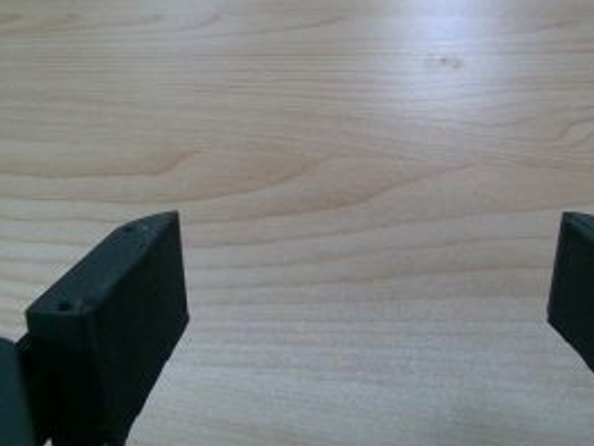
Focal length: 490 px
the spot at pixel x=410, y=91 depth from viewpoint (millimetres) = 207
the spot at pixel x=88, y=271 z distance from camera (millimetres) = 75
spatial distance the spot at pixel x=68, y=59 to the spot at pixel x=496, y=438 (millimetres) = 250
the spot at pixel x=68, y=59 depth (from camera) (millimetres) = 250
